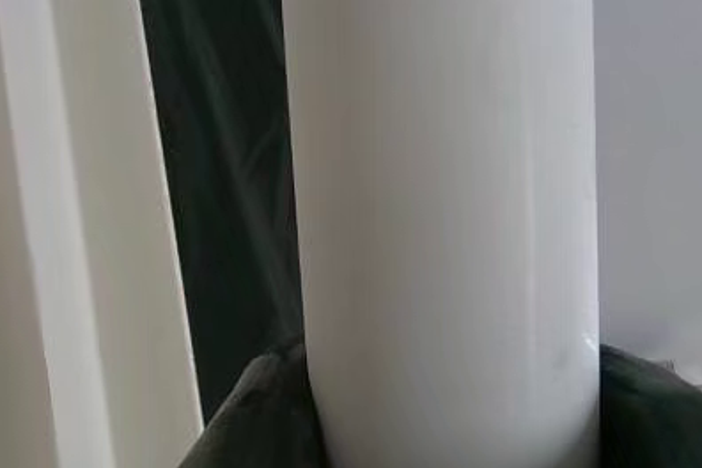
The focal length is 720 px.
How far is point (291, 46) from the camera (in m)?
0.07
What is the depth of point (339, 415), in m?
0.07
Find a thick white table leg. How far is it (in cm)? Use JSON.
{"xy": [440, 18], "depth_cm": 6.5}
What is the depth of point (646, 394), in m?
0.07
